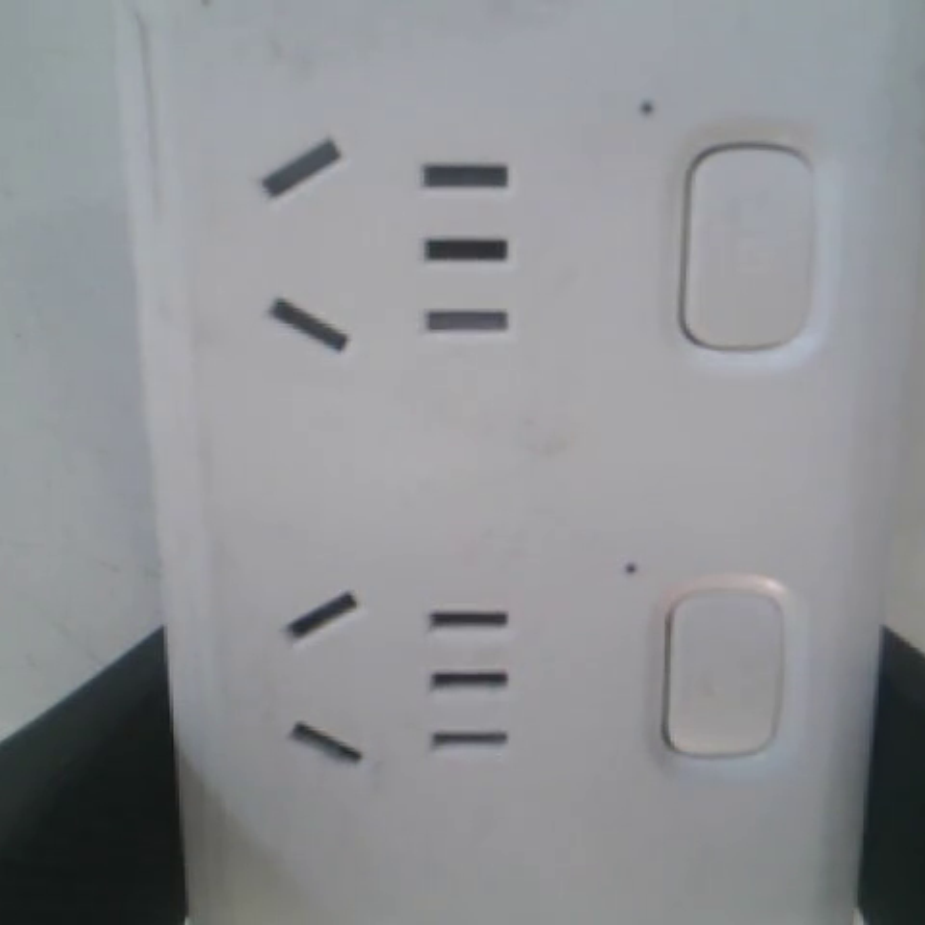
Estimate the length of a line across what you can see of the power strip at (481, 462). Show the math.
Real size ≈ 5.7 cm
Endpoints: (153, 462), (897, 462)
Apparent size = 897 − 153 = 744 px
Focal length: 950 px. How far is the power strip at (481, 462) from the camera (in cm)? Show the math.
Depth = focal length × real size ÷ apparent size = 950 × 5.7 ÷ 744 = 7.3 cm
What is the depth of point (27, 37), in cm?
10.0
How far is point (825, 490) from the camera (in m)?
0.073
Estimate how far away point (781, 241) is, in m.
0.068
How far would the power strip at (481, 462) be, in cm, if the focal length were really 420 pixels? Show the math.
Depth = focal length × real size ÷ apparent size = 420 × 5.7 ÷ 744 = 3.2 cm
